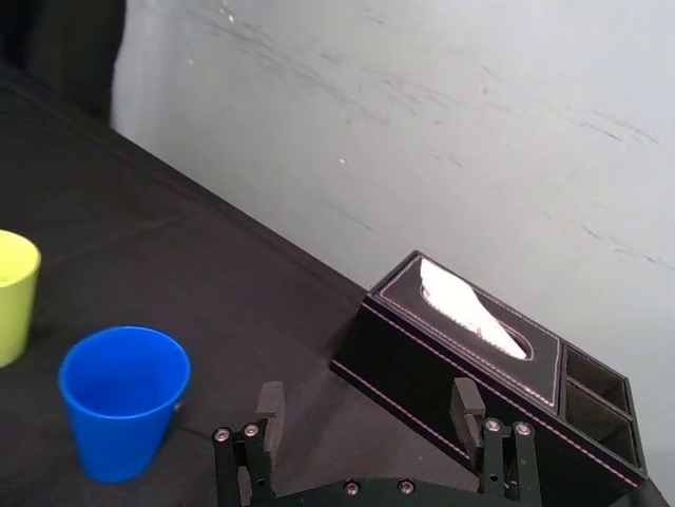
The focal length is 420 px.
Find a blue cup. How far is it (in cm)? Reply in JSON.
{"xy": [121, 396], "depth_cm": 27.4}
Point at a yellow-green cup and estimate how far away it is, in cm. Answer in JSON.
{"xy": [13, 297], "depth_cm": 25.5}
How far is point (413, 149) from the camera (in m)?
0.700
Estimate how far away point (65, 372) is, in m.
0.214
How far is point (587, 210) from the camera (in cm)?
60.6
